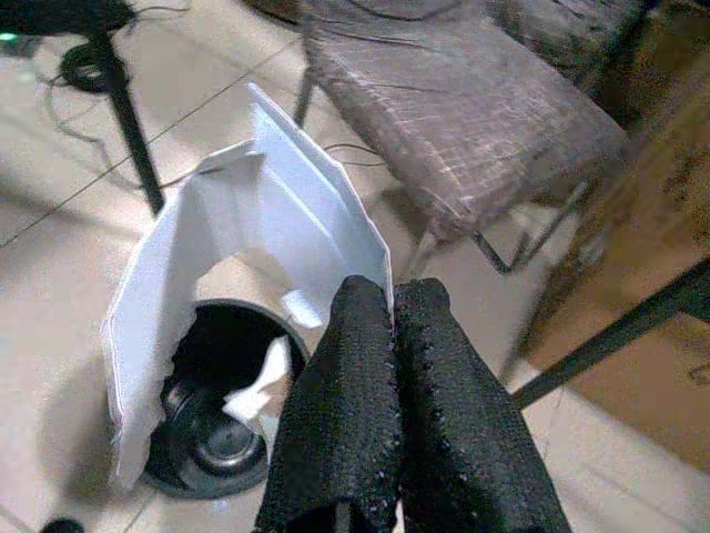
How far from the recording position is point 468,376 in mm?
63

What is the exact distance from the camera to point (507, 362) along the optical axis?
0.907 m

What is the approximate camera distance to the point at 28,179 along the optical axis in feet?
3.170

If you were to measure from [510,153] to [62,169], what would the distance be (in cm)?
93.7

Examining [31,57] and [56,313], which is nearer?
[56,313]

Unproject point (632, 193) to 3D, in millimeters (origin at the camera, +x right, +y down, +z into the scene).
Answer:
(520, -124, 831)

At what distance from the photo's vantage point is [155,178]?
75.4 centimetres

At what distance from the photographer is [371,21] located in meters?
0.747

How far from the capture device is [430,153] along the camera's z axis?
59.1 cm

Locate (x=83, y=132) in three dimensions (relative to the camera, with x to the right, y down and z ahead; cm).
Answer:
(-63.4, -30.3, 106.4)

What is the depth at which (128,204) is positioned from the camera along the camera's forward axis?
0.970 metres

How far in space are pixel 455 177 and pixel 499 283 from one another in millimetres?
507

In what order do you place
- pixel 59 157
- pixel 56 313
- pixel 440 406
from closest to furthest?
1. pixel 440 406
2. pixel 56 313
3. pixel 59 157

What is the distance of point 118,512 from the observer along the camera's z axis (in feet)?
2.197

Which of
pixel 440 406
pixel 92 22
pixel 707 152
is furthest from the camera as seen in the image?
pixel 707 152

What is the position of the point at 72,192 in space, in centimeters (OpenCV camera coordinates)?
(-59.9, -14.6, 96.5)

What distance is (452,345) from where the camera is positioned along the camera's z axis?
67 millimetres

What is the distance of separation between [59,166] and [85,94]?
251mm

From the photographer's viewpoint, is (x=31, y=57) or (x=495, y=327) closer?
(x=495, y=327)

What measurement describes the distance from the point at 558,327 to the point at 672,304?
355mm

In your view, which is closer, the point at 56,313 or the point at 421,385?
the point at 421,385

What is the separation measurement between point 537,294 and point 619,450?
1.108 feet

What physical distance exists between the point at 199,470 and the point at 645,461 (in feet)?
2.657
